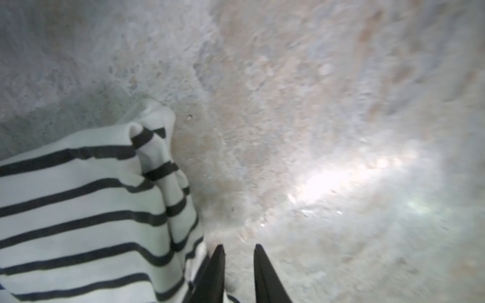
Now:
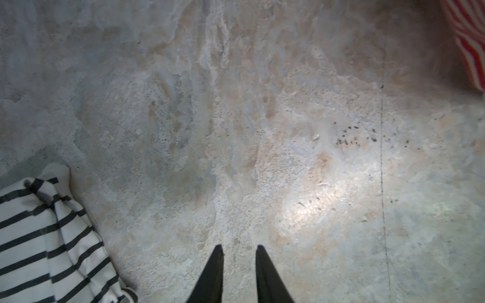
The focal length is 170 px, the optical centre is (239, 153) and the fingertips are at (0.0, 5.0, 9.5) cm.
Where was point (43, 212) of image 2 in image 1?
[152, 190]
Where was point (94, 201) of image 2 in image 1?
[206, 175]
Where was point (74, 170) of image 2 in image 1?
[182, 119]
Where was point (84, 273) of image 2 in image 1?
[189, 278]
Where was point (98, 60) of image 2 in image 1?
out of view
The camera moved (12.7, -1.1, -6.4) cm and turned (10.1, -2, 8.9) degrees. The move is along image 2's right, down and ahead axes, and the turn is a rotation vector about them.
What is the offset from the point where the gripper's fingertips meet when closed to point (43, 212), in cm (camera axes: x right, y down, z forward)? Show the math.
In image 1: (152, 190)
Lens distortion: small
With the camera's turn undone = (152, 190) rotated by (-10.1, 2, -8.9) degrees = (164, 235)
Shift in x = 164 - 43 = 121 px
Pixels from centre = 164 - 239 = -75 px
Depth = (focal length × move right - pixels from centre × move ahead) / shift = (170 × 12.7 - (-75) × (-6.4)) / 121 = (2159 - 480) / 121 = 1679 / 121 = 13.9 cm
Right of the camera ≈ -16.2 cm
Down from the camera ≈ 4.5 cm
Offset = (right, down, depth) - fingertips = (-16.2, 4.5, 13.9) - (0.0, 5.0, 9.5) = (-16.2, -0.5, 4.4) cm
Would the fingertips close on that exact spot? no
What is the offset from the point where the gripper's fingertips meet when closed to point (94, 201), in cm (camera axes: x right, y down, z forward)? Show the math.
In image 1: (206, 175)
Lens distortion: small
With the camera's turn undone = (206, 175) rotated by (-10.1, 2, -8.9) degrees = (217, 211)
Shift in x = 217 - 94 = 123 px
Pixels from centre = 217 - 239 = -22 px
Depth = (focal length × move right - pixels from centre × move ahead) / shift = (170 × 12.7 - (-22) × (-6.4)) / 123 = (2159 - 140.8) / 123 = 2018.2 / 123 = 16.4 cm
Right of the camera ≈ -14.0 cm
Down from the camera ≈ 4.3 cm
Offset = (right, down, depth) - fingertips = (-14.0, 4.3, 16.4) - (0.0, 5.0, 9.5) = (-14.0, -0.7, 6.9) cm
Would the fingertips close on that exact spot? no
